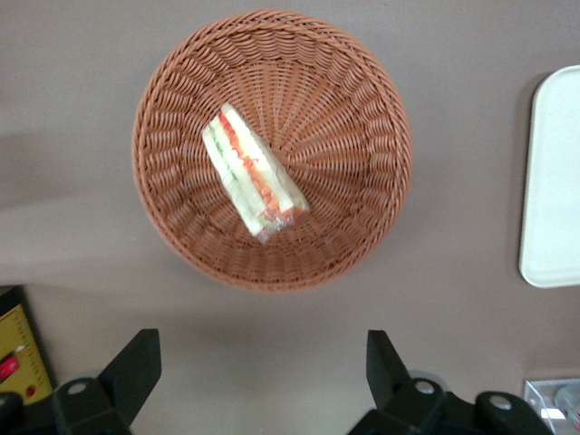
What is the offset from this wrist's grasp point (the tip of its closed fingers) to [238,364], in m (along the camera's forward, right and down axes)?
(0.347, -0.066, 0.155)

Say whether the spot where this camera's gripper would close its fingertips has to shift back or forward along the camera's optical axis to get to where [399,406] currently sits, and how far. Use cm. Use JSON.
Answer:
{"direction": "back", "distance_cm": 6.9}

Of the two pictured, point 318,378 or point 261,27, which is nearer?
point 261,27

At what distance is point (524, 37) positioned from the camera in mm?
373

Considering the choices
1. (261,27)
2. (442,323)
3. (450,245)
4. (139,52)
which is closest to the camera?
(261,27)

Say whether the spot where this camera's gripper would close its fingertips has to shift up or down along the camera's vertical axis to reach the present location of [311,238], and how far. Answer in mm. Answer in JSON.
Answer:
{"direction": "up", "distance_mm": 32}

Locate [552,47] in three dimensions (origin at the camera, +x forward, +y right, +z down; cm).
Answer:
(37.5, 27.8, -18.7)

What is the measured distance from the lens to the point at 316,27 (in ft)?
1.060

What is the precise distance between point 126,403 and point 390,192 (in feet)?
1.040

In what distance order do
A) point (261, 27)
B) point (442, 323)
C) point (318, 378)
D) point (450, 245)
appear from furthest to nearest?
point (318, 378)
point (442, 323)
point (450, 245)
point (261, 27)

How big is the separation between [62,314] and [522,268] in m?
0.623

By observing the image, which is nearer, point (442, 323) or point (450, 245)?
point (450, 245)

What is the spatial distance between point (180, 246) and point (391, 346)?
31.1 cm

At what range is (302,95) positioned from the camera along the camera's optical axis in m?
0.381

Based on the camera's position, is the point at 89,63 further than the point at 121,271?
No

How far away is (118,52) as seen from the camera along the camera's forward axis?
1.259ft

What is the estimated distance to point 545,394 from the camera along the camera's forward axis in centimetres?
51.4

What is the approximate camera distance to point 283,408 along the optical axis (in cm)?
53.4

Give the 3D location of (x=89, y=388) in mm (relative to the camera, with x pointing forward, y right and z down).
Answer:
(104, -61, 50)

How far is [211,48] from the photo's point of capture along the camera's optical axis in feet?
1.120

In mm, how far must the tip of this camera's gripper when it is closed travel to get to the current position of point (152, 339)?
50

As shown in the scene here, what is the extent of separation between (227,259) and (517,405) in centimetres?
35.5

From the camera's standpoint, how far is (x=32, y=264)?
466 mm

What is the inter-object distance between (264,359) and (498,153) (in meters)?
0.409

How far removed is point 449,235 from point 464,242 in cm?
2.2

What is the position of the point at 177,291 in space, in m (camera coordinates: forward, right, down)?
(0.475, -0.156, 0.094)

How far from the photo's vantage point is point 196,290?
1.555 feet
